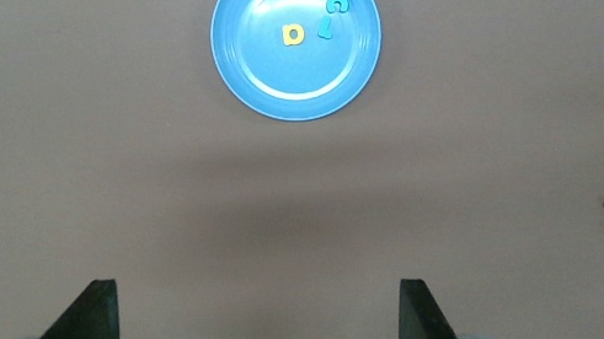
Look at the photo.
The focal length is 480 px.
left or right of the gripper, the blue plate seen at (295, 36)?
Should be right.
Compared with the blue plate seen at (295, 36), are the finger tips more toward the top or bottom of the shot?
The finger tips are closer to the bottom edge than the blue plate seen at (295, 36).
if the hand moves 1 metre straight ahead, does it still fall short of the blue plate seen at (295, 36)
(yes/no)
No.
